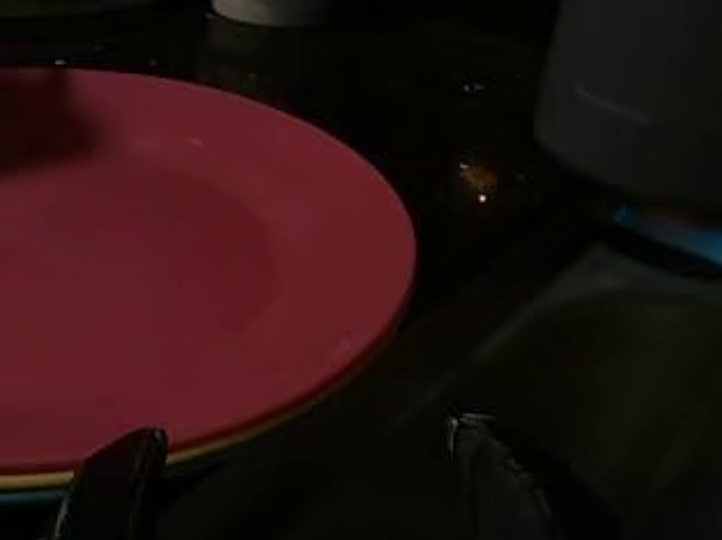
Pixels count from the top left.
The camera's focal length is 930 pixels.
Report the point-to-point distance between pixel (389, 288) and pixel (40, 288). Report lengths in meters. Reply in plain English. The vector from pixel (389, 288) to pixel (40, 288) has a length of 0.095 metres.
Report the point-to-point distance between pixel (155, 288) and pixel (306, 538). Report lengths in meters. Reply in plain English. The vector from pixel (155, 288) to pixel (306, 538) has a length of 0.081 metres.
Report the point-to-point distance between pixel (690, 240) and pixel (309, 412). Report lengths in meters. Reply in plain English. The vector from pixel (690, 240) to pixel (309, 412) has a length of 0.240 metres.
Pixel (155, 288) is how far from the camera? Report lengths in meters. Reply in plain English. Looking through the camera, pixel (155, 288) is about 0.254 metres away.
What's the depth of pixel (389, 288) in this frame? Report lengths in meters. Reply in plain English. In camera coordinates, pixel (389, 288) has a depth of 0.234 metres.
Between pixel (306, 538) and pixel (690, 240), which is nearer the lens? Reply in plain English. Comparing how far pixel (690, 240) and pixel (306, 538) are from the camera, the nearer is pixel (306, 538).
From where this photo was taken, how far away is pixel (249, 14)? Report lengths in meters. Reply in plain English. The range from the camera to pixel (249, 14) is 0.503 metres.
